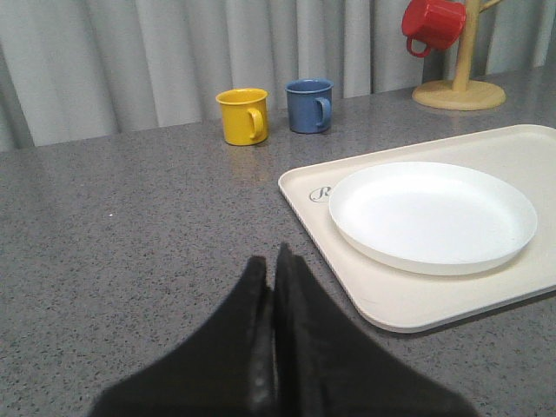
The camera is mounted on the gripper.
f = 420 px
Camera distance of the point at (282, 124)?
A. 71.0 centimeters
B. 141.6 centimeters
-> A. 71.0 centimeters
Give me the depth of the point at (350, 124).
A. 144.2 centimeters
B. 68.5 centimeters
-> B. 68.5 centimeters
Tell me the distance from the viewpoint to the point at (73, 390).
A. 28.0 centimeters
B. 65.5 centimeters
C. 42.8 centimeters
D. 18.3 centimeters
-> A. 28.0 centimeters
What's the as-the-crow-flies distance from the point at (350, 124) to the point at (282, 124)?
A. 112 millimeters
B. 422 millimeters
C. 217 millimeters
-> A. 112 millimeters
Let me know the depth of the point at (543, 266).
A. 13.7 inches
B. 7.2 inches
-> A. 13.7 inches
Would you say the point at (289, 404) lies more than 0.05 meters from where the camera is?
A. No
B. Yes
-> B. Yes
